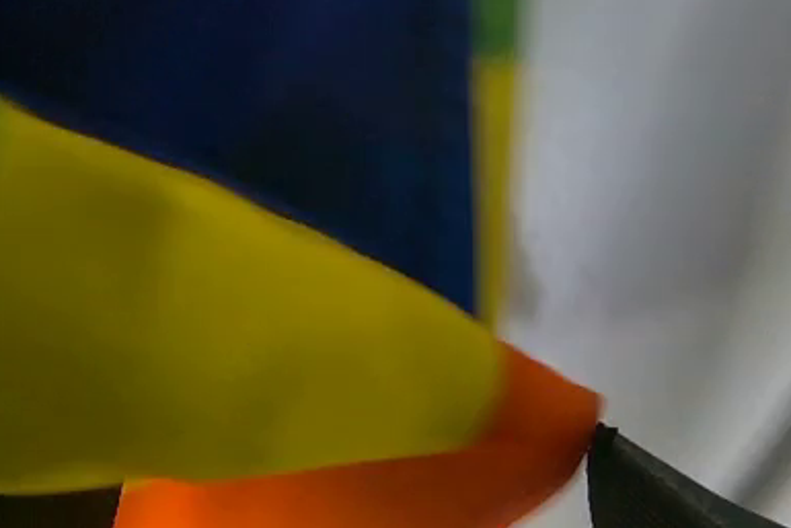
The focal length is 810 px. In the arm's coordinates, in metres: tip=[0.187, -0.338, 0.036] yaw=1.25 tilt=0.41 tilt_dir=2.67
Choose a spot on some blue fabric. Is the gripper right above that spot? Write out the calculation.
Blue fabric: at (247, 15)
Going straight down, the gripper lands at: (346, 367)
Error right in the image ≈ -0.015 m
Error up in the image ≈ 0.072 m
Image right, in the arm's axes = (cos(yaw), sin(yaw)) = (cos(1.25), sin(1.25)) = (0.315, 0.949)
Image up, in the arm's axes = (-sin(yaw), cos(yaw)) = (-0.949, 0.315)
Move = error right · image right + error up · image up = -0.015 · (0.315, 0.949) + 0.072 · (-0.949, 0.315) = (-0.073, 0.008) m
New position = tip + move = (0.187, -0.338) + (-0.073, 0.008) = (0.114, -0.330) m
Distance to move = √((-0.073)² + 0.008²) = 0.073 m
Lined up (within 0.02 m)? 0.073 ≥ 0.02, so no
